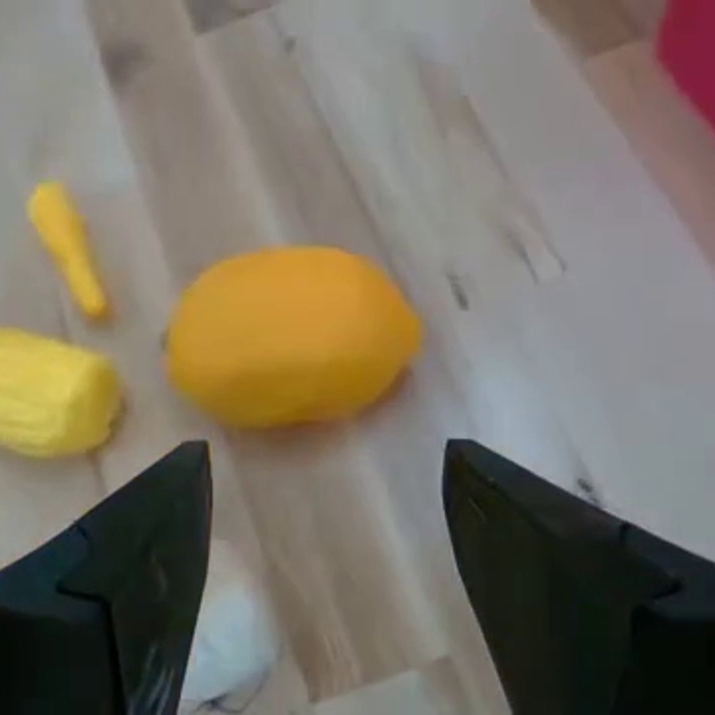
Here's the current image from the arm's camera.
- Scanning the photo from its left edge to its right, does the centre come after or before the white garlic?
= after
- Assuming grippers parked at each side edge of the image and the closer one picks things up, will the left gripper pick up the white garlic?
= yes
